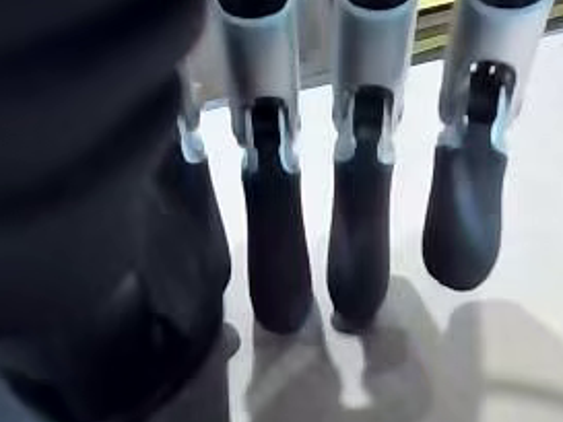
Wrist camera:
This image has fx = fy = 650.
I want to know how far the point at 407,392 is from the camera.
(A) 7.3 cm
(B) 11.7 cm
Answer:
B
How far is the point at 21,394 located from the point at 219,396?
(A) 2.5 cm
(B) 9.0 cm
(C) 4.7 cm
Answer:
A
From this vantage point, how far off is the point at 21,394?
(A) 5.0 cm
(B) 8.0 cm
Answer:
B
Does the point at 97,293 lie farther from the camera than the point at 304,408?
(A) No
(B) Yes
Answer:
A
For this photo, is the point at 219,396 or the point at 504,363 closer to the camera?
(A) the point at 219,396
(B) the point at 504,363
Answer:
A
How far are the point at 97,293 and the point at 504,363 from each other?
(A) 11.7 cm
(B) 7.9 cm
(C) 5.3 cm
Answer:
B
dist the point at 407,392 to the point at 304,408?
(A) 1.9 cm
(B) 3.4 cm
Answer:
A
